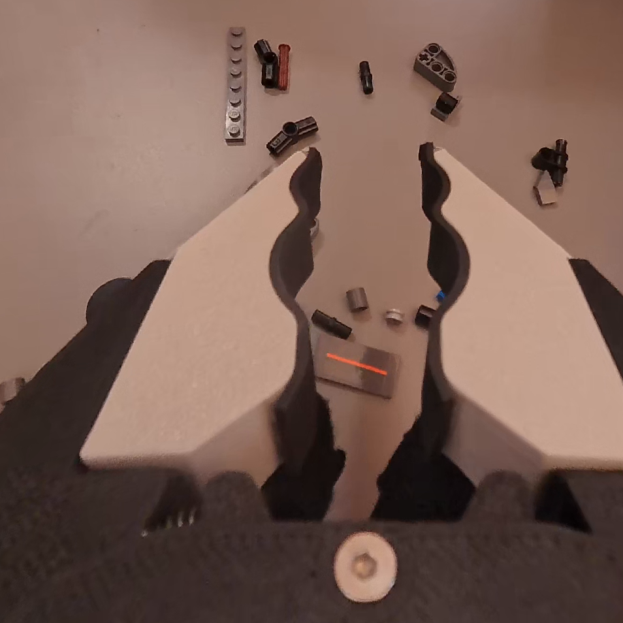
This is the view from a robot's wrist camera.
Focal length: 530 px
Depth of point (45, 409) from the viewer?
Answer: Approximately 0.08 metres
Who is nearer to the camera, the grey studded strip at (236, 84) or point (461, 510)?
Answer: Point (461, 510)
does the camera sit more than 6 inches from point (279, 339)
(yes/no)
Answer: No
